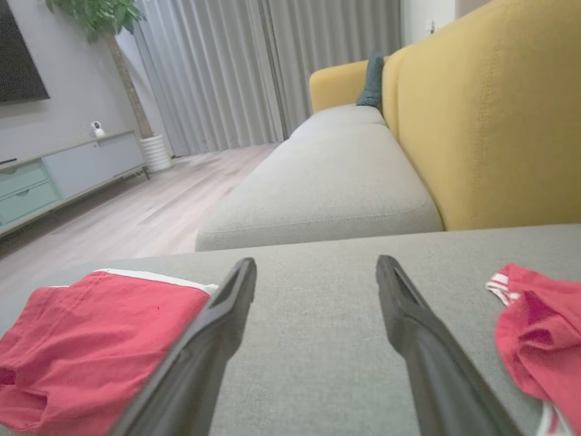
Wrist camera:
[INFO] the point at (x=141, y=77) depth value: 3.78 m
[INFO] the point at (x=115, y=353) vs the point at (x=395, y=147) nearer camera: The point at (x=115, y=353)
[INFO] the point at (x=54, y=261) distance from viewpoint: 1.65 m
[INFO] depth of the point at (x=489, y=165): 0.46 m
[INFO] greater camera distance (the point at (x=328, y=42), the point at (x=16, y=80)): The point at (x=328, y=42)
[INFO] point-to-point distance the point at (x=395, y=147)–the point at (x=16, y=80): 2.79 m
